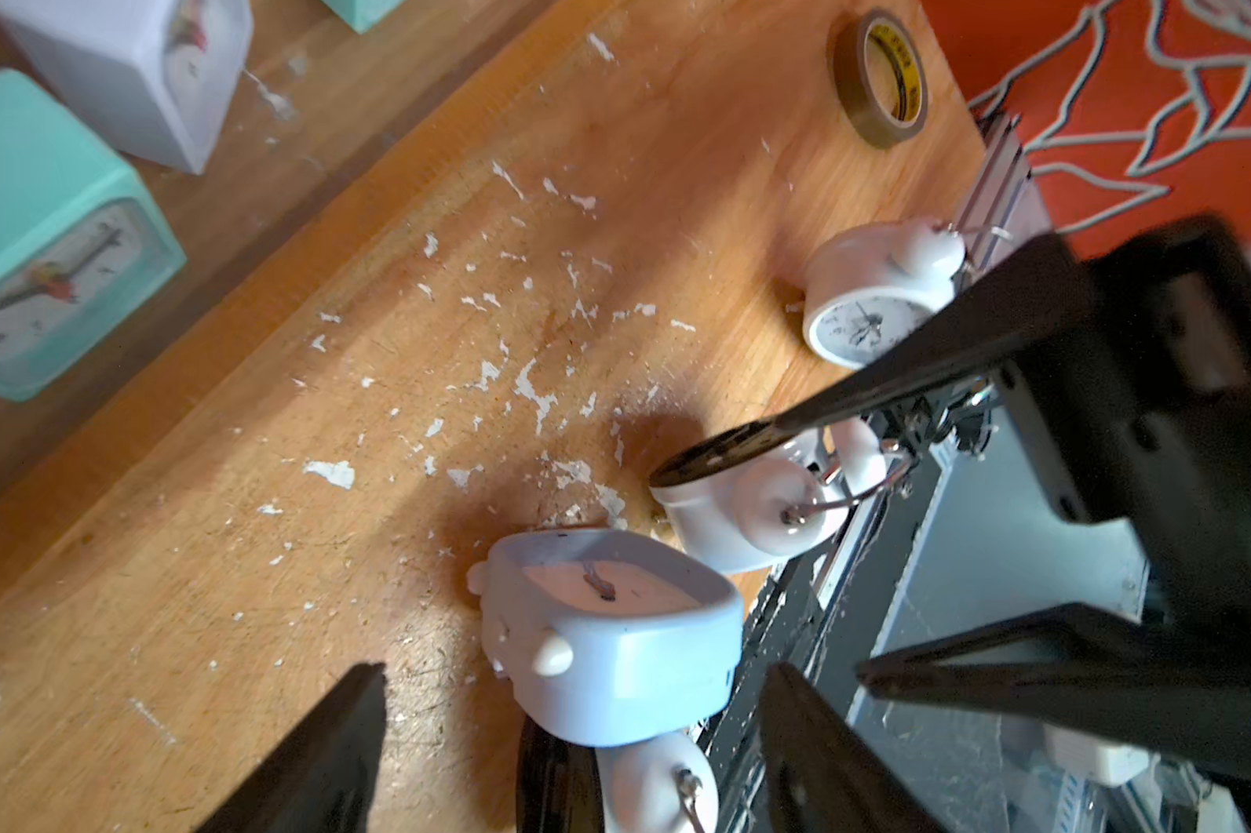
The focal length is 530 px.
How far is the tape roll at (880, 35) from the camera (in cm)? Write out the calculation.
Physical size ≈ 9.3 cm
Opposite edges: (855, 24), (907, 139)
Size in pixels = sqrt((907 - 855)^2 + (139 - 24)^2) = 126 px
Distance from the camera = focal length * physical size / size in pixels = 530 * 9.3 / 126 = 39.1 cm
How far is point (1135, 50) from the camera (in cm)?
48.7
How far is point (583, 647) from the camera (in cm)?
16.0
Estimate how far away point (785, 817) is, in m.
0.078
